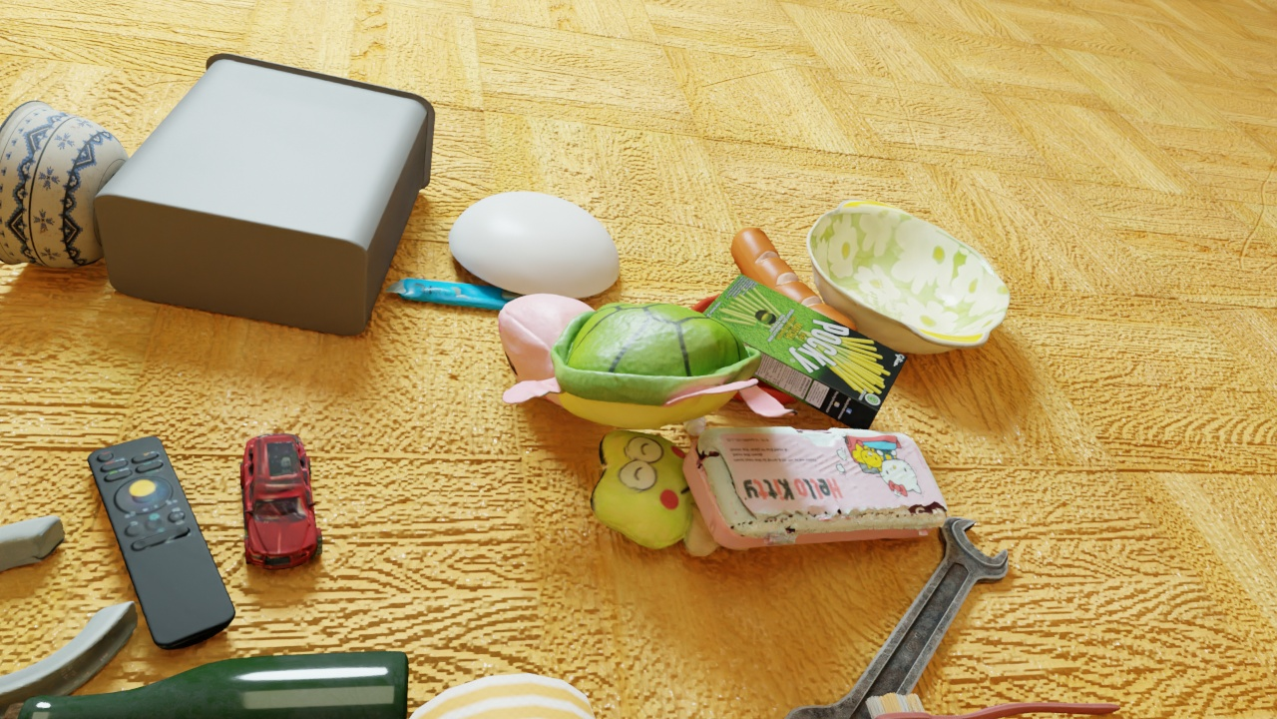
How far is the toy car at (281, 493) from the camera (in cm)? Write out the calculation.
Endpoints: (276, 433), (284, 569)
Real size ≈ 8.0 cm
Apparent size = √((284 − 276)² + (569 − 433)²) = 136 px
Focal length ≈ 920 px
Depth = focal length × real size ÷ apparent size = 920 × 8.0 ÷ 136 = 54.1 cm
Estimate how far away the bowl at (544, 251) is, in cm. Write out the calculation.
Endpoints: (448, 237), (617, 250)
Real size ≈ 14.4 cm
Apparent size = √((617 − 448)² + (250 − 237)²) = 169 px
Depth = focal length × real size ÷ apparent size = 920 × 14.4 ÷ 169 = 78.4 cm
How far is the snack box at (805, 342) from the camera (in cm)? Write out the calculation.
Endpoints: (711, 303), (887, 396)
Real size ≈ 15.3 cm
Apparent size = √((887 − 711)² + (396 − 303)²) = 199 px
Depth = focal length × real size ÷ apparent size = 920 × 15.3 ÷ 199 = 70.7 cm
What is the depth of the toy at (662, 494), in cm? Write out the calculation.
Endpoints: (607, 433), (714, 550)
Real size ≈ 10.4 cm
Apparent size = √((714 − 607)² + (550 − 433)²) = 159 px
Depth = focal length × real size ÷ apparent size = 920 × 10.4 ÷ 159 = 60.2 cm
